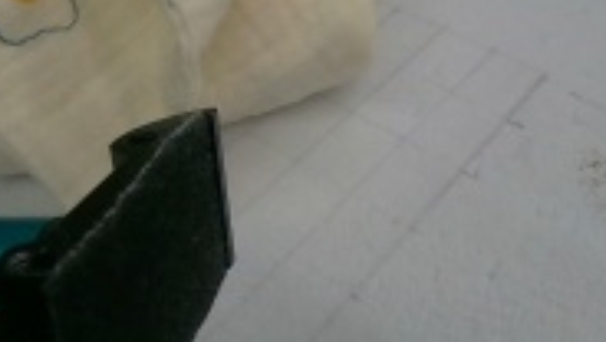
camera to pixel (24, 264) distance pls
In centimeters, please. Digits only.
Answer: 6.9
What's farther from the viewpoint: pixel (238, 215) or pixel (126, 175)?
Answer: pixel (238, 215)
Can you see whether pixel (377, 103) or pixel (176, 50) is farther from the camera?
Answer: pixel (377, 103)
What distance separates pixel (126, 175) from pixel (400, 192) (centimeters)? Digits only.
Answer: 11.8
How far back from the lens is pixel (255, 212) (centimeters)? Digits only.
Answer: 19.5
If I'm looking through this camera, how far away is pixel (400, 192) (centimeters)? Digits only.
Answer: 19.2
